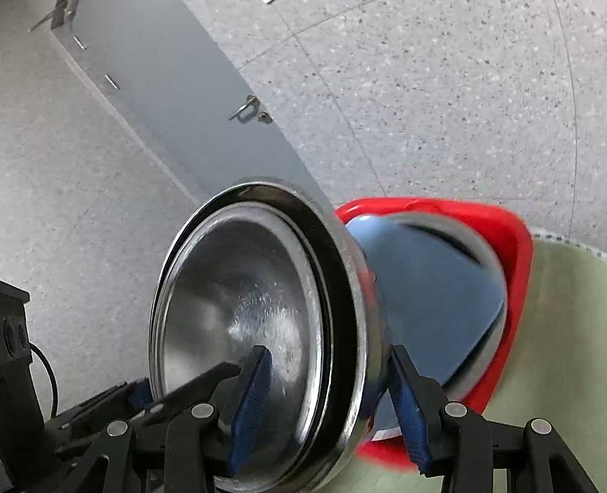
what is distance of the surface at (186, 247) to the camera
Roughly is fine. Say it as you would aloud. One hundred seventy-two millimetres.
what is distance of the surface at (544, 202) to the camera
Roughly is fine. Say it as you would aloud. Six hundred nineteen millimetres.
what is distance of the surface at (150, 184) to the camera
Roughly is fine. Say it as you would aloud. One thousand four hundred forty-seven millimetres.
